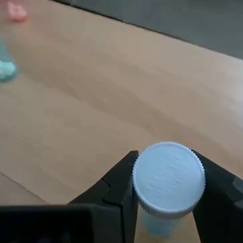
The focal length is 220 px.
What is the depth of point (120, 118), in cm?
17.2
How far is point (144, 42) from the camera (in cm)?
23.0
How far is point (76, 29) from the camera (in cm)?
24.5
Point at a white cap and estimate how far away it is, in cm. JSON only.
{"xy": [167, 162], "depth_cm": 8.3}
